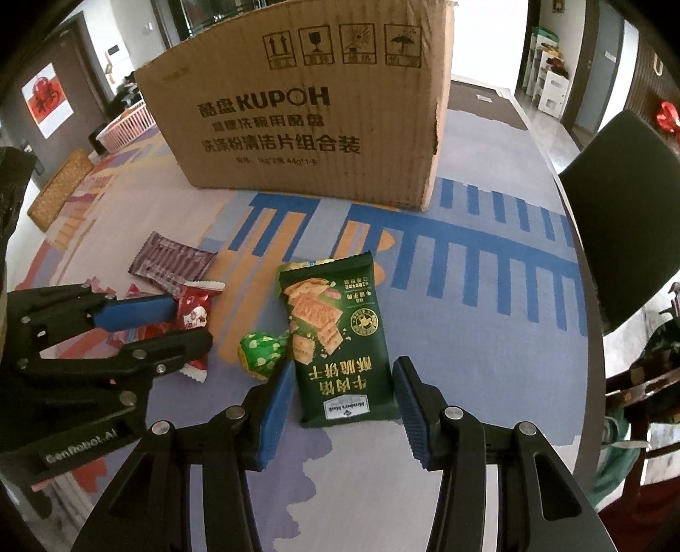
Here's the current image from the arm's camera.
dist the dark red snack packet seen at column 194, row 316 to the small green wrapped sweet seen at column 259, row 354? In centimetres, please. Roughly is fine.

5 centimetres.

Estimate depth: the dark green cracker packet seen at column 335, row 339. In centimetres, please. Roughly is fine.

12 centimetres.

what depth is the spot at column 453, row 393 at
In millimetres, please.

122 millimetres.

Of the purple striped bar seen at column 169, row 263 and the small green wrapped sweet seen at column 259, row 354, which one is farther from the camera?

The purple striped bar.

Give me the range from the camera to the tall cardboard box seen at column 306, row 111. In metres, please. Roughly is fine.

0.13 metres.

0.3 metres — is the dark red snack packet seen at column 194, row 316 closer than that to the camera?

Yes.

